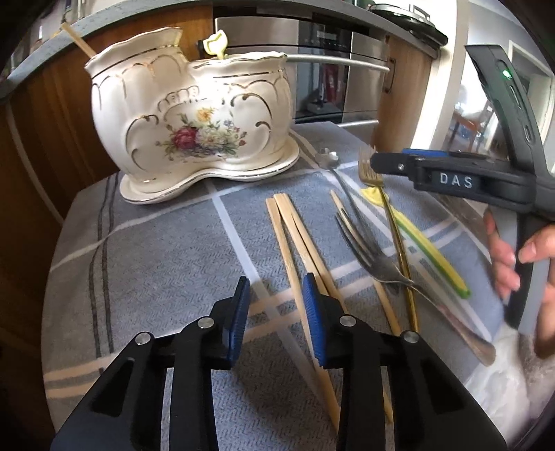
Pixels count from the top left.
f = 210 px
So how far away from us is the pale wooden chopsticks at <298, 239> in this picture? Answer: Roughly 15.8cm
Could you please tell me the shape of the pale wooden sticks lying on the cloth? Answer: Long, thin and straight
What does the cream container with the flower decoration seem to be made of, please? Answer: It seems to be made of glazed ceramic.
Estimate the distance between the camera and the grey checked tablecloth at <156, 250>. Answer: Roughly 14.9cm
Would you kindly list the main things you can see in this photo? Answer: I can see a cream holder with flowers on it, pale wooden sticks, a fork and other utensils, a grey cloth with pale lines, black gripper fingers and part of a person's hand.
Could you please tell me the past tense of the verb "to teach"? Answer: Taught
